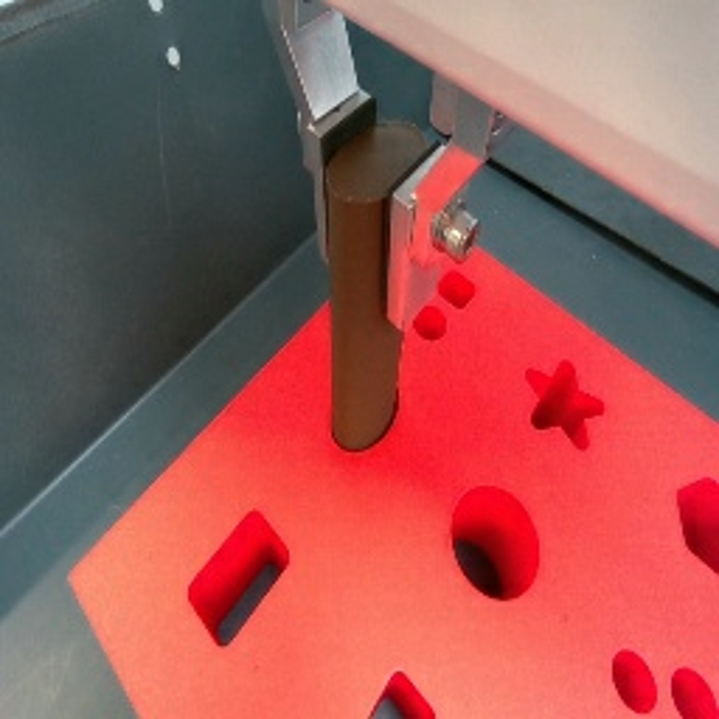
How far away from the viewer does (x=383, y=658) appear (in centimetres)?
15.4

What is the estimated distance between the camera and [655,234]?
0.317 meters

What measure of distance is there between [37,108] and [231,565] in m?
0.169

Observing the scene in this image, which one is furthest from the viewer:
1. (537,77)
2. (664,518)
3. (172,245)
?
(172,245)

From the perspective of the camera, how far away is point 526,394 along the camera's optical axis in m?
0.207

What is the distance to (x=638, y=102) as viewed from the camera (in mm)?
63

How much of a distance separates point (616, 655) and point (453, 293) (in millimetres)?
147

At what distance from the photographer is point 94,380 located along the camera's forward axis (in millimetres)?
234

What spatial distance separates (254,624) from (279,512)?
0.107ft

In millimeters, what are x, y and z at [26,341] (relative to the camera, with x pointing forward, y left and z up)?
(206, 154, 6)

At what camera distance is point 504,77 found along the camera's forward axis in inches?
2.94

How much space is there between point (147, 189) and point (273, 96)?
0.090 m

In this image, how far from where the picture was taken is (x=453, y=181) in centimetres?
10.7

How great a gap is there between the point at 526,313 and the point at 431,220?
0.464 feet

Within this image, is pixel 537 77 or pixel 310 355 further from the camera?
pixel 310 355

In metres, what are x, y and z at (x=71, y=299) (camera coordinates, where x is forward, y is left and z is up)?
(0.216, 0.139, 0.022)

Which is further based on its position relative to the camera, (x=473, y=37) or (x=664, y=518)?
(x=664, y=518)

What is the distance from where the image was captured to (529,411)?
0.665 ft

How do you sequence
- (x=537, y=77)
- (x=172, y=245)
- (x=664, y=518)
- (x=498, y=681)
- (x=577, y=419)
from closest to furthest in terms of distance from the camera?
(x=537, y=77)
(x=498, y=681)
(x=664, y=518)
(x=577, y=419)
(x=172, y=245)

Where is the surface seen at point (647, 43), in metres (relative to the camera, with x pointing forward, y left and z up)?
(0.059, -0.040, 0.032)

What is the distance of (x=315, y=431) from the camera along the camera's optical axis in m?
0.195

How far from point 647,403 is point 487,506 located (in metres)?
0.088
